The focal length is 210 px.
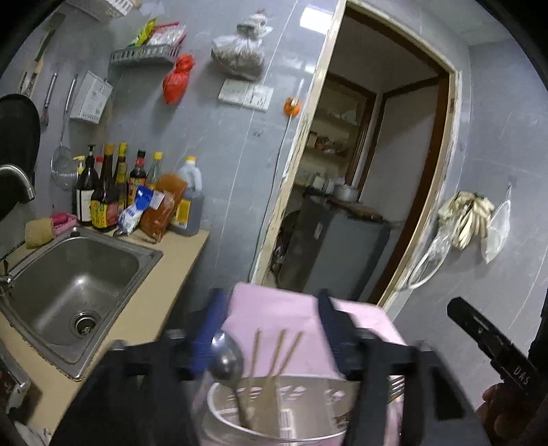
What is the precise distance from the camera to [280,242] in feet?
6.06

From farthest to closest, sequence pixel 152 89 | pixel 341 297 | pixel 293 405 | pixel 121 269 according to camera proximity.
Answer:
pixel 341 297 → pixel 152 89 → pixel 121 269 → pixel 293 405

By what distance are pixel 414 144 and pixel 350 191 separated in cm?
62.4

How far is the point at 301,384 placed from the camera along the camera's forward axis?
7.62 inches

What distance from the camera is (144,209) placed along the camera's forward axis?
1.898 feet

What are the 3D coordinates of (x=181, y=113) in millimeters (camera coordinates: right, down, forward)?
(-310, -435, 590)

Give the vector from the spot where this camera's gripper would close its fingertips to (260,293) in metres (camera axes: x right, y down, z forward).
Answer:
(-0.026, 0.099, 0.381)

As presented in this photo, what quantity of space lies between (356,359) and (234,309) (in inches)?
15.66

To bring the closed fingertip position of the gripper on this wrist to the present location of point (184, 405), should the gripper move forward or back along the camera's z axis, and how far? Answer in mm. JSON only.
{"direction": "back", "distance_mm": 85}

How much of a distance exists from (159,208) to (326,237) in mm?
920

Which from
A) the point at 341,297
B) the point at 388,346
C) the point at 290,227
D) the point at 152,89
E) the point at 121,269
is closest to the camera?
the point at 388,346

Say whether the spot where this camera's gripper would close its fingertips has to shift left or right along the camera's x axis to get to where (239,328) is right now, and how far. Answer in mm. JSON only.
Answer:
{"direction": "left", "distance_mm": 61}

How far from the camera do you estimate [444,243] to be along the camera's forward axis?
69.7cm

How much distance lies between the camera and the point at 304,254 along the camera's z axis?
143.4 centimetres

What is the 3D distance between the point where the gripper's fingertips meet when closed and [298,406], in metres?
0.21

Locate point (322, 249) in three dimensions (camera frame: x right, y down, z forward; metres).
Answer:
(0.306, 0.060, 1.234)

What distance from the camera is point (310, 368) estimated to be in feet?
1.09

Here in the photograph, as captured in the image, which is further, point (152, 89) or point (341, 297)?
point (341, 297)

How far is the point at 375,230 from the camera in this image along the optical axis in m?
1.24

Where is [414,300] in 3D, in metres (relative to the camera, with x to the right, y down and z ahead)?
(0.776, 0.328, 0.911)

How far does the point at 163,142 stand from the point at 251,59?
0.41 m

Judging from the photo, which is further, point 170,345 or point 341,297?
point 341,297

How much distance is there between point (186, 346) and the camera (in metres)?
0.07

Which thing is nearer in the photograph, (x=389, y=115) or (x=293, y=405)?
(x=293, y=405)

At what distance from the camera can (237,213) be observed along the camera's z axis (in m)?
0.75

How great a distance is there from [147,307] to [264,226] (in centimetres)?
51.9

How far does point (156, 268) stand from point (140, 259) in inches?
2.42
